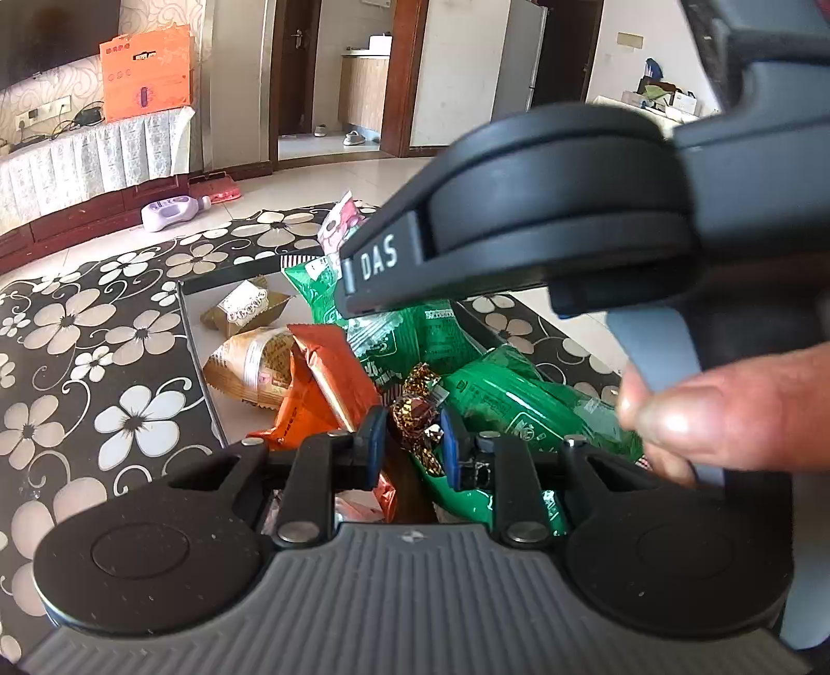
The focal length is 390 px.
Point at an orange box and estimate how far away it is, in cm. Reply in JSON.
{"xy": [145, 69], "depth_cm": 100.0}
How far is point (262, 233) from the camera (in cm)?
41.3
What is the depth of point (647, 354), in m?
0.080
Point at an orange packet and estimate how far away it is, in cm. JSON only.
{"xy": [347, 388], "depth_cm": 17.5}
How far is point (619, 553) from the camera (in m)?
0.049
